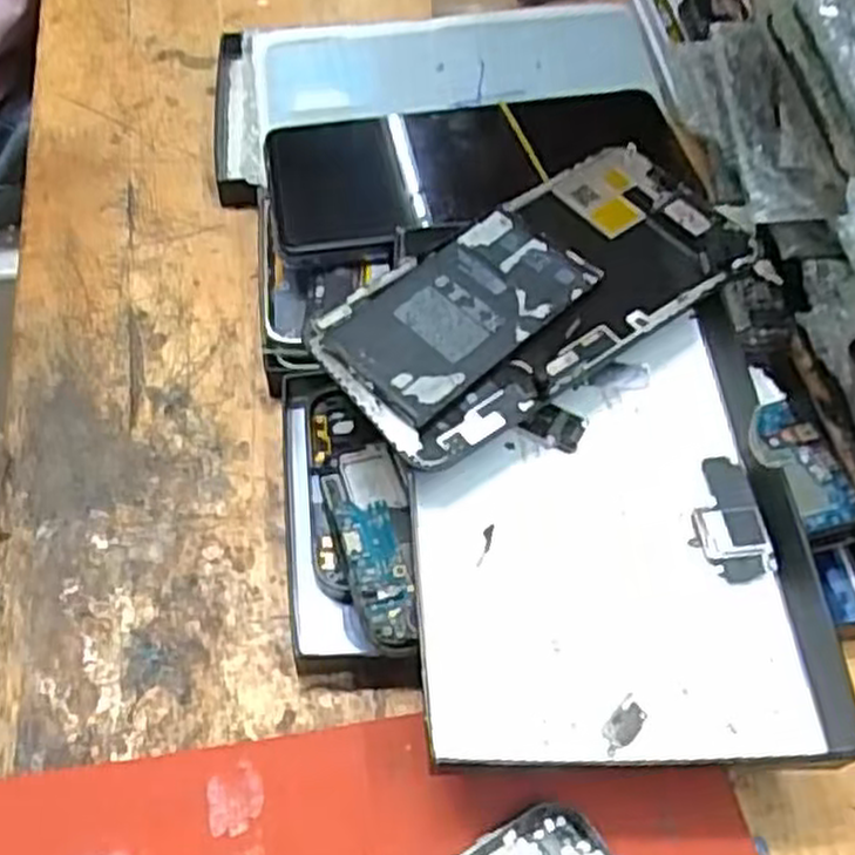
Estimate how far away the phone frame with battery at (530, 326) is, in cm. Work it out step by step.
Endpoints: (361, 411), (693, 191)
True span: about 12.7 cm
Span in pixels = sqrt((693 - 361)^2 + (411 - 191)^2) = 398 px
Focal length: about 900 px
Depth = focal length * true span / span in pixels = 900 * 12.7 / 398 = 28.7 cm
